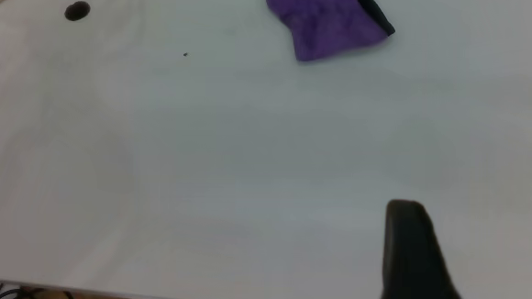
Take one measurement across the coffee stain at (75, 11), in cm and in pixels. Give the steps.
Real span ≈ 2.8 cm
Edges: (66, 17), (88, 4)
Span in pixels = √((88 − 66)² + (17 − 4)²) = 26 px
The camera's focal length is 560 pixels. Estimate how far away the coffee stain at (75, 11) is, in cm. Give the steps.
Depth = focal length × real span ÷ span in pixels = 560 × 2.8 ÷ 26 = 60.3 cm
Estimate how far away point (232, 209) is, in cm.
49.5
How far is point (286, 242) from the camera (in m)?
0.47
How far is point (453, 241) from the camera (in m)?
0.46
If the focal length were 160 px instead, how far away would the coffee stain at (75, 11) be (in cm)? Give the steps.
Depth = focal length × real span ÷ span in pixels = 160 × 2.8 ÷ 26 = 17.2 cm
